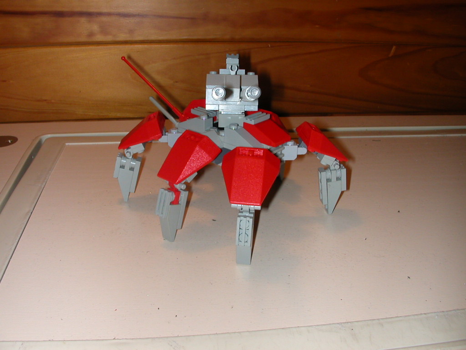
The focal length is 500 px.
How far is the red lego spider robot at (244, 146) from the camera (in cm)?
31.2
